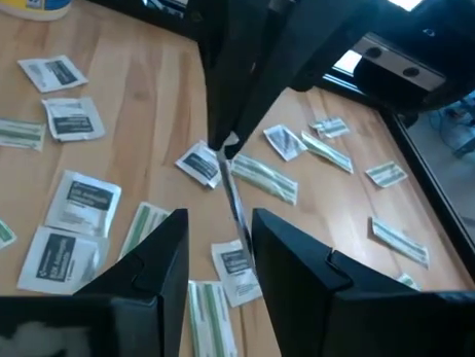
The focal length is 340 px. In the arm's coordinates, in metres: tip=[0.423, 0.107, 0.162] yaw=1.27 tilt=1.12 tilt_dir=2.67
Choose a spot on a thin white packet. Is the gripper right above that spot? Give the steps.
Thin white packet: at (86, 198)
Going straight down, the gripper lands at: (128, 354)
Gap right in the image ≈ -0.053 m
Gap up in the image ≈ 0.118 m
Image right, in the arm's axes = (cos(yaw), sin(yaw)) = (cos(1.27), sin(1.27)) = (0.296, 0.955)
Image up, in the arm's axes = (-sin(yaw), cos(yaw)) = (-0.955, 0.296)
Move = gap right × image right + gap up × image up = -0.053 × (0.296, 0.955) + 0.118 × (-0.955, 0.296) = (-0.128, -0.016) m
Target = tip + move = (0.423, 0.107) + (-0.128, -0.016) = (0.295, 0.091) m
Length of the move = √((-0.128)² + (-0.016)²) = 0.129 m
Lined up (within 0.02 m)? 0.129 ≥ 0.02, so no
